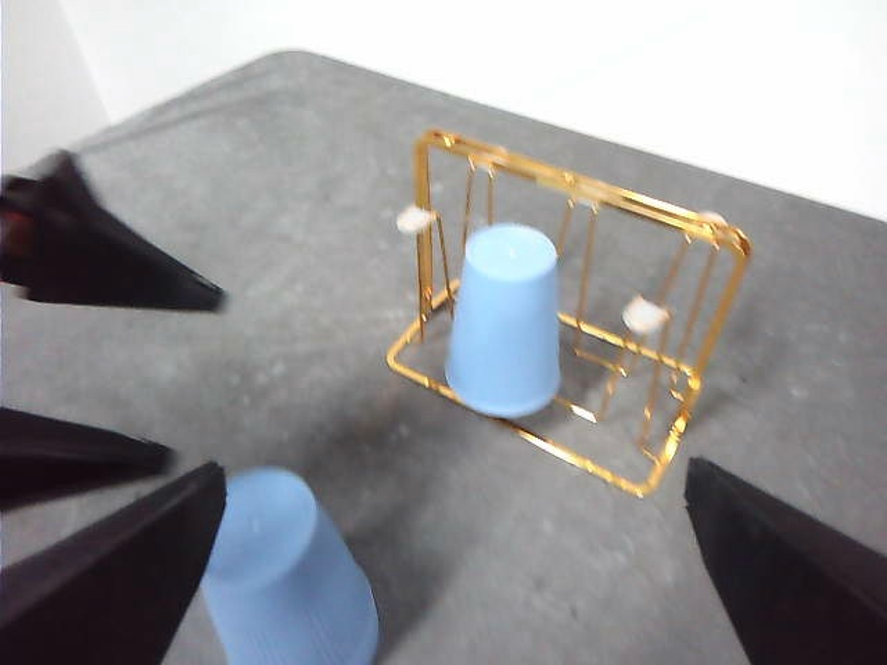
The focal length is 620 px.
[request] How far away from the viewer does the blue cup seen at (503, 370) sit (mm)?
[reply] 406 mm
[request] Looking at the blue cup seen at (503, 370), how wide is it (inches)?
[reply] 2.6 in
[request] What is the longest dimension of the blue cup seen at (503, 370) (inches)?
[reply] 5.1 in
